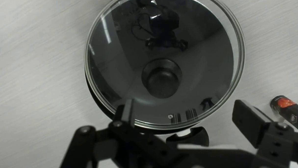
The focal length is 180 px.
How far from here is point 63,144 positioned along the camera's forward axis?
1.591ft

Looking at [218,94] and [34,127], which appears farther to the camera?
[34,127]

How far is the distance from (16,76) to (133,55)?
0.891 feet

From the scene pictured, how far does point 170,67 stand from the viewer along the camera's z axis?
245 mm

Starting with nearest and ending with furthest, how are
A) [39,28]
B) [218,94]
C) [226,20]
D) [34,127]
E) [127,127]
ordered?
[127,127], [226,20], [218,94], [39,28], [34,127]

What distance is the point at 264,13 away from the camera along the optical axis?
1.176 feet

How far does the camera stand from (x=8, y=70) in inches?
15.90

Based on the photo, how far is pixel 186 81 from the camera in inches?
15.31

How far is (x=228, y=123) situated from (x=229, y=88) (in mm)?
207

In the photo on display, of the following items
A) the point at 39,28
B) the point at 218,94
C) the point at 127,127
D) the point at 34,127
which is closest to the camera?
the point at 127,127

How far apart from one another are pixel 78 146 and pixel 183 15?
1.025 feet

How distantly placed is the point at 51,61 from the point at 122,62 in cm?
15.7

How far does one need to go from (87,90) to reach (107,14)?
0.213 meters

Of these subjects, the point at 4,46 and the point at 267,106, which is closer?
the point at 4,46

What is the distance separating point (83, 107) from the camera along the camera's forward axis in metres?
0.440

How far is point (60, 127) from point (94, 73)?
235 millimetres

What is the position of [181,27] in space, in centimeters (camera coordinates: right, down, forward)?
(6.5, -11.2, 35.7)

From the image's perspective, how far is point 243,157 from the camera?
9.0 cm

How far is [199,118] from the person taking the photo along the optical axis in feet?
1.038

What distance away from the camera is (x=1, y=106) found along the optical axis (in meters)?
0.440

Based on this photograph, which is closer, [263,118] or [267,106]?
[263,118]

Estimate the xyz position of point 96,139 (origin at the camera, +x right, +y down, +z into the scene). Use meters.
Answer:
(-0.030, 0.032, 0.103)

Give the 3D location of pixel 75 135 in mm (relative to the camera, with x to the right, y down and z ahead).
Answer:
(-42, 29, 103)
